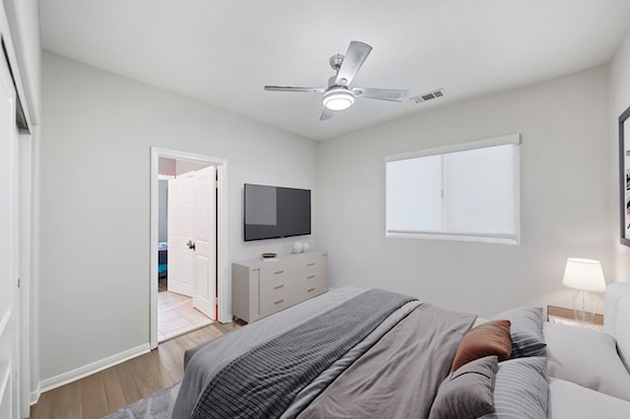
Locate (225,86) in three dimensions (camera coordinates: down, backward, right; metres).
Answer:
(-1.25, -2.71, -0.92)

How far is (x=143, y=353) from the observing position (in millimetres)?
2532

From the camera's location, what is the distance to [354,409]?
107 cm

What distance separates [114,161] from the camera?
2.40 metres

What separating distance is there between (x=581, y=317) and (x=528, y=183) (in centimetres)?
129

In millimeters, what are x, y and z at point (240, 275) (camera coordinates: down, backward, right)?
(820, -3258, -934)

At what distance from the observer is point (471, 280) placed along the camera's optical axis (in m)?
3.10

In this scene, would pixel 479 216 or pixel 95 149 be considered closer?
pixel 95 149

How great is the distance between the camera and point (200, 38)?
1.99 metres

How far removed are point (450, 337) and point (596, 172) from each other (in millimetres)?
2164

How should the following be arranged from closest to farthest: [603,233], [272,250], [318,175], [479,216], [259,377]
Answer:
[259,377], [603,233], [479,216], [272,250], [318,175]

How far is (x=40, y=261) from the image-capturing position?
6.54 ft

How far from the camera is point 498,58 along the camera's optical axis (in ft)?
7.70

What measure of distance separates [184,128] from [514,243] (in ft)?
12.3

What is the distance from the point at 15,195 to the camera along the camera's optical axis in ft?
4.84

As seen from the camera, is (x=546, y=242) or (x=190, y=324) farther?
(x=190, y=324)

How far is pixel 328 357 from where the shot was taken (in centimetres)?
139

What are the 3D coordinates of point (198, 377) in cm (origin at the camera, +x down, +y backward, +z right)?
(88, -135, -61)

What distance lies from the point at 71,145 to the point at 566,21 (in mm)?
3830

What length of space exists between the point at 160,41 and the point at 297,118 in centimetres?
188

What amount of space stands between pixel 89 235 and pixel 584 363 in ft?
11.2

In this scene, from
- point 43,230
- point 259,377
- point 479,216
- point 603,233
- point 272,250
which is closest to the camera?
point 259,377

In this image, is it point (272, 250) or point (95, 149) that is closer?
point (95, 149)
